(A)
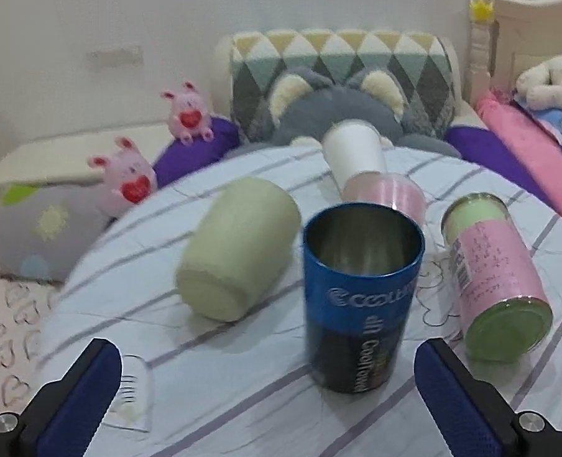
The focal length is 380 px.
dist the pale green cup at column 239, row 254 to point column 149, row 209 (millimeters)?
207 mm
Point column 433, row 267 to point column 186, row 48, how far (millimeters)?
1200 mm
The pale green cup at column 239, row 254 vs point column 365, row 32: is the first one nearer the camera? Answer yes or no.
yes
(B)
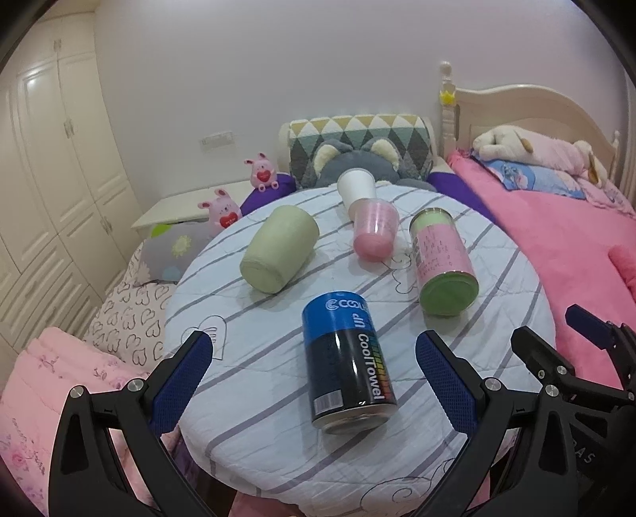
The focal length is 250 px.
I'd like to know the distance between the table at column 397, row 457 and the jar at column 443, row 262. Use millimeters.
182 mm
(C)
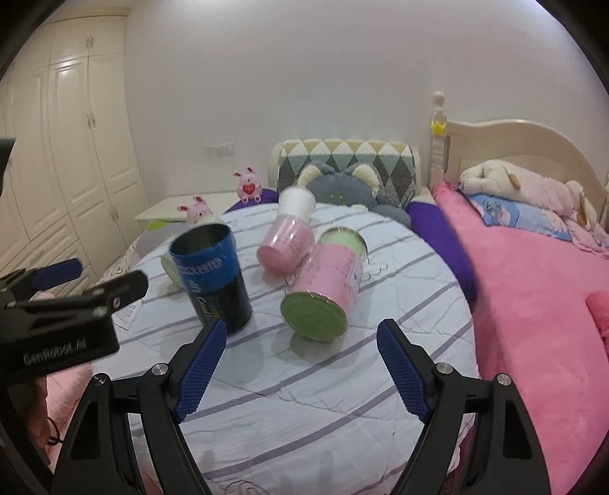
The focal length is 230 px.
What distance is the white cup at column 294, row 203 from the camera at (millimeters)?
404 mm
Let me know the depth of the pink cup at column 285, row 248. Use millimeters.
304 mm
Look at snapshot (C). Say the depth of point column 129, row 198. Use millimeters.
1582 mm
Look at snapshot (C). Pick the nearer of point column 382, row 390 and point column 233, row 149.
point column 382, row 390
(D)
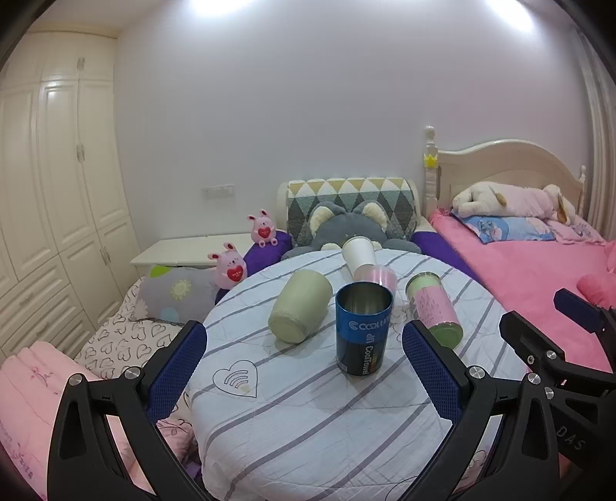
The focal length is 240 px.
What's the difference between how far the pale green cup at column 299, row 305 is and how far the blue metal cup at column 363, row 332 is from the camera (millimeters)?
97 mm
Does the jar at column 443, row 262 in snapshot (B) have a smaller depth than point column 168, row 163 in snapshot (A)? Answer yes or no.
yes
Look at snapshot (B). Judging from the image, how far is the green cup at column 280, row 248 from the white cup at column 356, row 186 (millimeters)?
191 mm
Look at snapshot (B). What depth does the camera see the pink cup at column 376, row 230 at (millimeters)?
298 mm
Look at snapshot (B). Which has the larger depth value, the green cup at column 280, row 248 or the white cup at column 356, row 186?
the white cup
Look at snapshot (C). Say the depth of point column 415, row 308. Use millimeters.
248 mm
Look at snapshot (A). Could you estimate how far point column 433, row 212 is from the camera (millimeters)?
391 mm
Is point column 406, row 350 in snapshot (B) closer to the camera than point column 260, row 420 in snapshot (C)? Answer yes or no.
no
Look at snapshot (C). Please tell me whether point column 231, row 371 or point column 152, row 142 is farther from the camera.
point column 152, row 142
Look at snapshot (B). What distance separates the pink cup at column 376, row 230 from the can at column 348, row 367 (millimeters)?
188 mm
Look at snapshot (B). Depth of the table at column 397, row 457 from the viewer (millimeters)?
139 mm
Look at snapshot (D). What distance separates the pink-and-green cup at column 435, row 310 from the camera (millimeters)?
273 mm
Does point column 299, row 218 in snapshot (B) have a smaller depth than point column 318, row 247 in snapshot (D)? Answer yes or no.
yes
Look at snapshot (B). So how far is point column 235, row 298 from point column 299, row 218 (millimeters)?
134 mm
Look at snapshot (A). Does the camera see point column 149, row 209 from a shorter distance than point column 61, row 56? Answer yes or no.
yes
